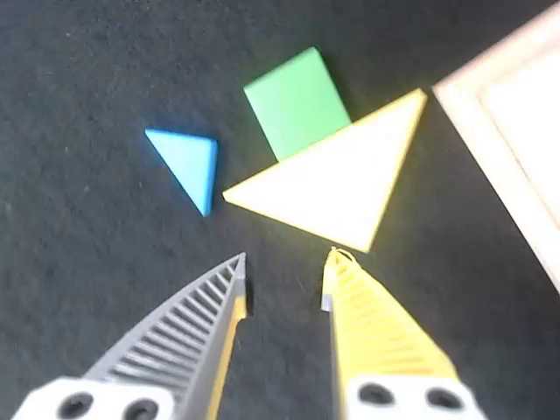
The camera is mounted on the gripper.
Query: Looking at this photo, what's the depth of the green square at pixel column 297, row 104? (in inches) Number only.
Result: 6
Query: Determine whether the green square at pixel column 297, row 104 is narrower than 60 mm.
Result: yes
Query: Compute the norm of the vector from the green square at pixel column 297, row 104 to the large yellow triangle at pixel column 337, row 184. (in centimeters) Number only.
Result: 4
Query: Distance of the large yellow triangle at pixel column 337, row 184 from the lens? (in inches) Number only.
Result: 7
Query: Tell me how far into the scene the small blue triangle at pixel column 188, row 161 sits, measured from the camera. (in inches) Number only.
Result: 7
